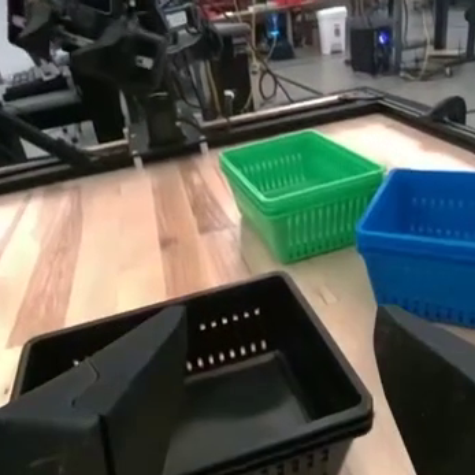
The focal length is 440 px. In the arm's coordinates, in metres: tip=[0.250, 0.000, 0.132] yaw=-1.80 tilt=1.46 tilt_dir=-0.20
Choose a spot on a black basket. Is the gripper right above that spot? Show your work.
Black basket: at (207, 370)
Going straight down, the gripper lands: below the picture
Error right in the picture ≈ -0.054 m
Error up in the picture ≈ 0.136 m
Picture right, in the arm's axes = (cos(yaw), sin(yaw)) = (cos(-1.80), sin(-1.80)) = (-0.227, -0.974)
Picture up, in the arm's axes = (-sin(yaw), cos(yaw)) = (0.974, -0.227)
Move = error right × picture right + error up × picture up = -0.054 × (-0.227, -0.974) + 0.136 × (0.974, -0.227) = (0.145, 0.022) m
Target = tip + move = (0.250, 0.000) + (0.145, 0.022) = (0.395, 0.022) m
Distance to move = √(0.145² + 0.022²) = 0.147 m
Lined up (within 0.02 m)? 0.147 ≥ 0.02, so no
